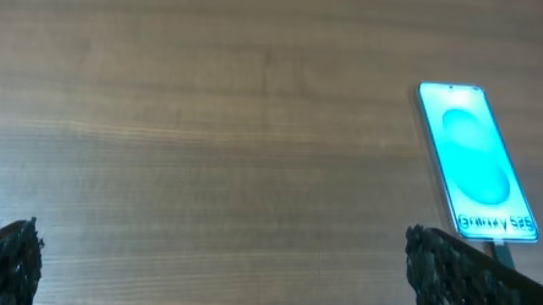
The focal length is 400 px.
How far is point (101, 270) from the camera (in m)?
0.27
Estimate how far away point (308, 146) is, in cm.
34.0
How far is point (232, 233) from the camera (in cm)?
29.3
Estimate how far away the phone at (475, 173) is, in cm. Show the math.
True size ≈ 14.8 cm
Opposite edges: (439, 84), (502, 241)
Size in the image = √((502 − 439)² + (241 − 84)²) = 169 px
Depth = focal length × true size ÷ size in the image = 400 × 14.8 ÷ 169 = 35.0 cm
